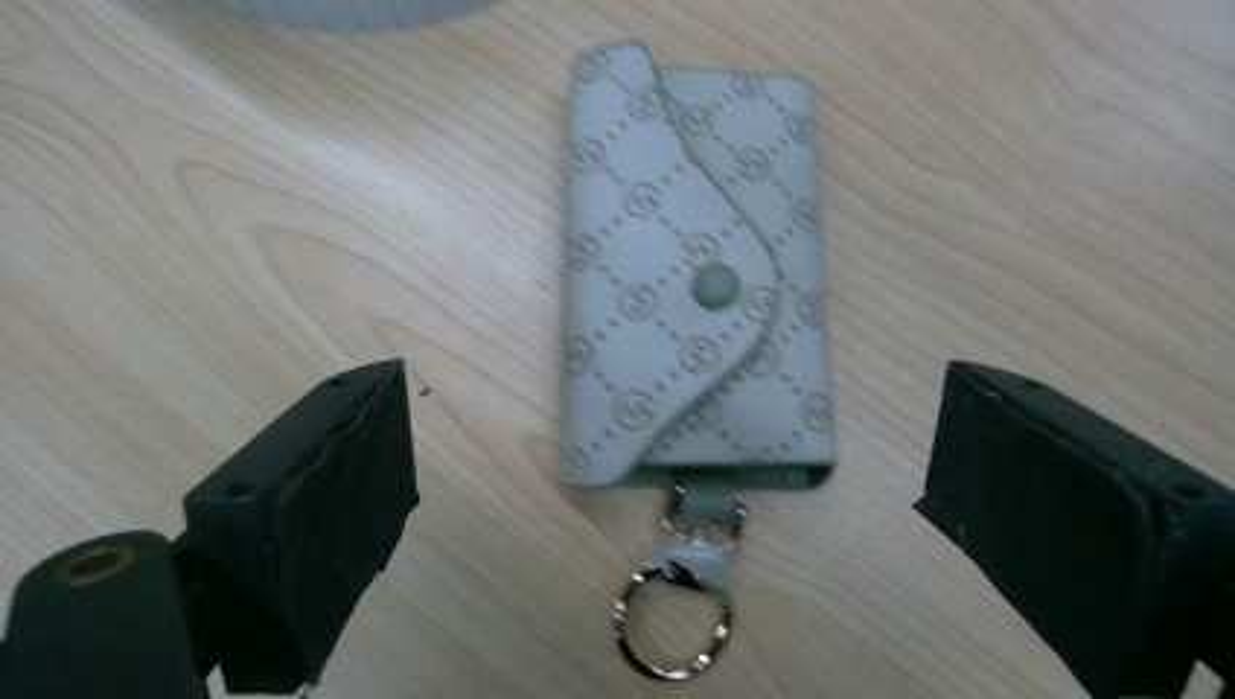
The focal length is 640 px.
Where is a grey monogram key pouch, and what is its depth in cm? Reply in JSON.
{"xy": [697, 327], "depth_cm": 14.0}
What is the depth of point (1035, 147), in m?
0.183
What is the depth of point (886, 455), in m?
0.163
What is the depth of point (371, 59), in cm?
17.5
